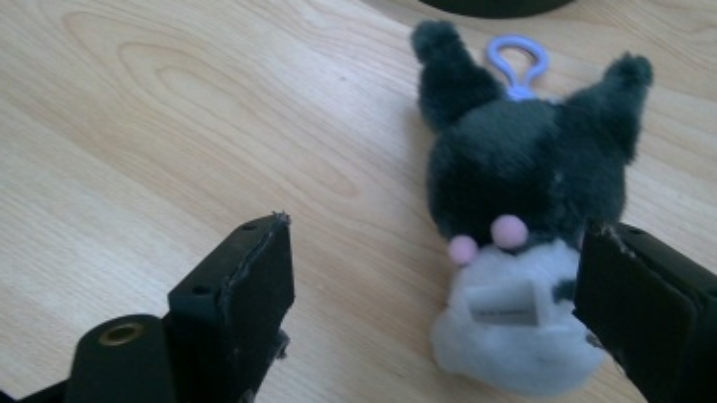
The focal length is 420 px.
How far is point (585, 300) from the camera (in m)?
0.10
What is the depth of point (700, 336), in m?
0.07
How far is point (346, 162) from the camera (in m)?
0.18
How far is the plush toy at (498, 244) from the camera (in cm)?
13.6
